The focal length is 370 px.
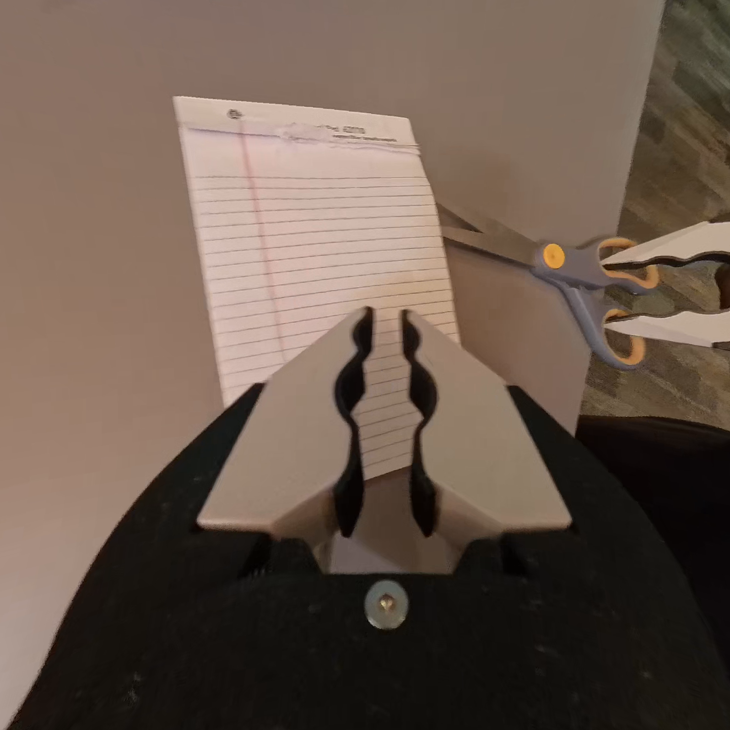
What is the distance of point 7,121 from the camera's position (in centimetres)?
16.7

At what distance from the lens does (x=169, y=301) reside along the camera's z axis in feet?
0.577

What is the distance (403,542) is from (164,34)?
0.940 feet

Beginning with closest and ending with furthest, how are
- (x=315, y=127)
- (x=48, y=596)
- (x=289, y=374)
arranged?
1. (x=289, y=374)
2. (x=48, y=596)
3. (x=315, y=127)

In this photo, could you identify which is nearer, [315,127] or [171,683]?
[171,683]

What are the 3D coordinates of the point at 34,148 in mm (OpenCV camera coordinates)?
(-142, -94, 169)

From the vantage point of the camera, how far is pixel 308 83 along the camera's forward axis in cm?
21.1

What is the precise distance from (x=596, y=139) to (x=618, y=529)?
0.338 meters

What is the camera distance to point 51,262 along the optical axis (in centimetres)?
16.5

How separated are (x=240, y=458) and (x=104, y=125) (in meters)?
0.189

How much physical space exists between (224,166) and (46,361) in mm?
118

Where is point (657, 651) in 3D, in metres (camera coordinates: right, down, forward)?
(0.039, 0.038, 0.047)

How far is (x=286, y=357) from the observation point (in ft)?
0.608

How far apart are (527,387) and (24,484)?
247mm

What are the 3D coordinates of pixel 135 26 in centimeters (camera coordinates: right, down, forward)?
(-11.3, -16.8, 18.7)

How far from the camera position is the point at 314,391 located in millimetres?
95

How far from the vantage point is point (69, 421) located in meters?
0.160

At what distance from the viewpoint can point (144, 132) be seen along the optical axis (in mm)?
182

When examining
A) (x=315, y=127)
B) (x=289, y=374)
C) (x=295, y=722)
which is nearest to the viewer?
(x=295, y=722)

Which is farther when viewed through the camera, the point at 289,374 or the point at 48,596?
the point at 48,596

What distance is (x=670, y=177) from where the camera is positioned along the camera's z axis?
173.8cm

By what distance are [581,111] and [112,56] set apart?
0.317 metres

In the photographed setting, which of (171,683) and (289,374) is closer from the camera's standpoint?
(171,683)
